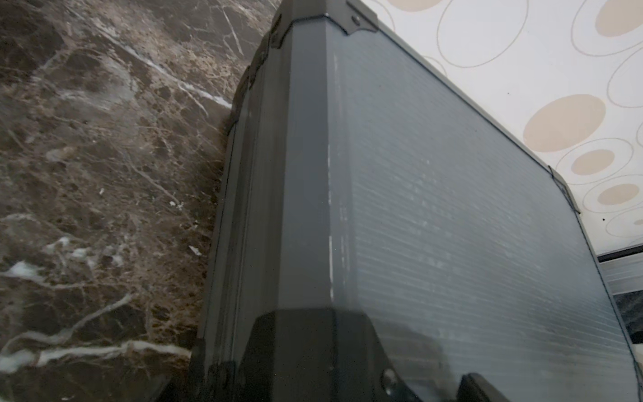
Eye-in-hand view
- which is deeper the spot at pixel (382, 370) or the spot at pixel (68, 76)
Format: JSON
- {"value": "spot at pixel (68, 76)"}
- i need the depth for the spot at pixel (20, 305)
Measure in inches. Format: JSON
- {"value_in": 4.6}
- Is the spot at pixel (168, 203) more than 10 inches from where the picture was taken? Format: JSON
- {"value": false}
- closer one? the spot at pixel (76, 296) / the spot at pixel (469, 114)
Format: JSON
- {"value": "spot at pixel (76, 296)"}
- Report the depth value at the spot at pixel (466, 128). Measure in inches. Format: JSON
- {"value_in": 7.8}
